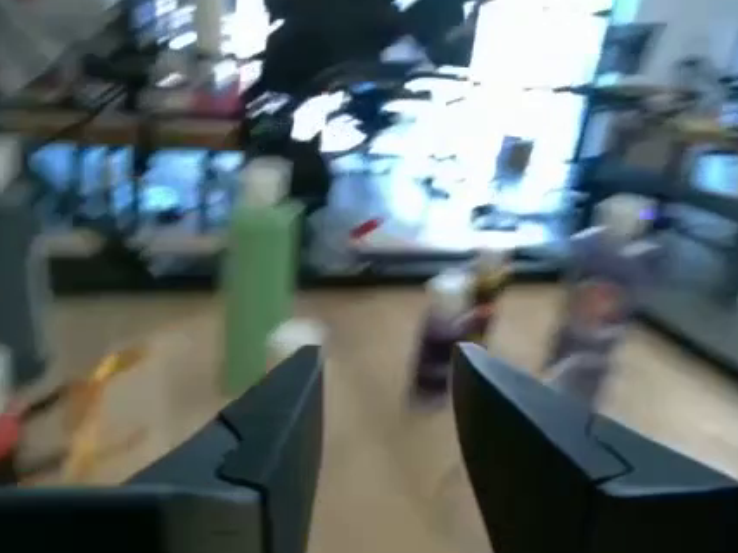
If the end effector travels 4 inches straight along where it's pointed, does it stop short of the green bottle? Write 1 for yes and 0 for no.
1
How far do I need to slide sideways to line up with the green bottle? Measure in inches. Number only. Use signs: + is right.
-2.6
